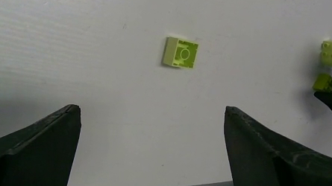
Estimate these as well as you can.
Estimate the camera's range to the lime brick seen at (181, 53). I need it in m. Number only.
0.341
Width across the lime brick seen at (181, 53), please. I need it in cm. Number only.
3.9
